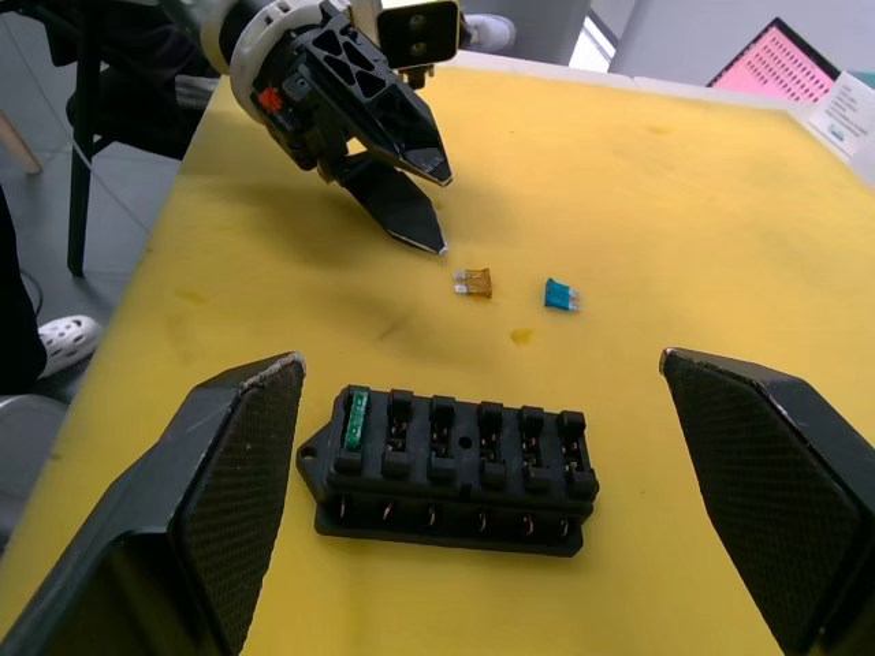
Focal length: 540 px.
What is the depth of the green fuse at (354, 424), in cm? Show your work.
True span ≈ 2.0 cm
Edge pixels: (350, 450), (360, 391)
Span in the image = √((360 - 350)² + (450 - 391)²) = 60 px
Distance = focal length × true span / span in the image = 540 × 2.0 / 60 = 18.0 cm
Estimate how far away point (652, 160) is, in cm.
40.9
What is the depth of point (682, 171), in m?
0.405
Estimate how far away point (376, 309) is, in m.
0.257
